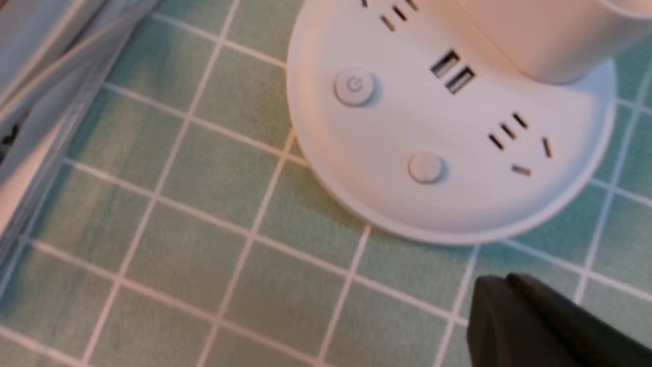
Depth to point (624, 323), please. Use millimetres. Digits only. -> 200
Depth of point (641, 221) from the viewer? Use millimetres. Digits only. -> 204
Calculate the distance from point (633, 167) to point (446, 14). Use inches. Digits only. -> 4.3
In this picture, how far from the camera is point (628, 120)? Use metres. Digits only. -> 0.209
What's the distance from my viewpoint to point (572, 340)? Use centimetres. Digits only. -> 9.1
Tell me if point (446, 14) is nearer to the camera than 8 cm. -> no
